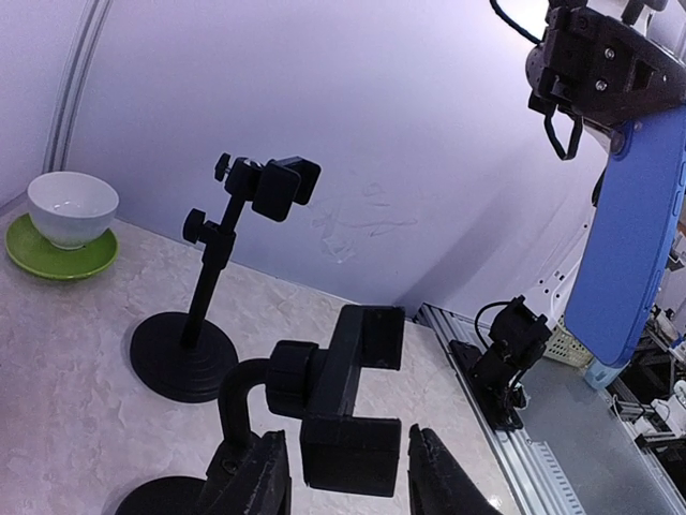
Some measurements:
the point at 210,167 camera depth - 56.2 cm
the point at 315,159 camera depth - 58.4 cm
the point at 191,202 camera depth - 58.2 cm
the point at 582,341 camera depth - 17.5 cm
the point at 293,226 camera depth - 63.2 cm
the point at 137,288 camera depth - 40.1 cm
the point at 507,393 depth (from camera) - 53.8 cm
